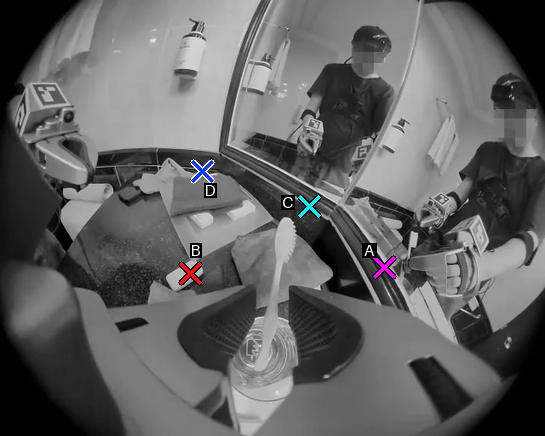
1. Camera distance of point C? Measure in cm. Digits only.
26.8
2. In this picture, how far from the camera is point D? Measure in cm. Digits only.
40.6
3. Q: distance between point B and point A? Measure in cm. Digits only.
28.2
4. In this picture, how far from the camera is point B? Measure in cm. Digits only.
17.4
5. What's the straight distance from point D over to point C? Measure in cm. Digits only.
38.8
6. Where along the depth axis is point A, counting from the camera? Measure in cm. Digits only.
13.5
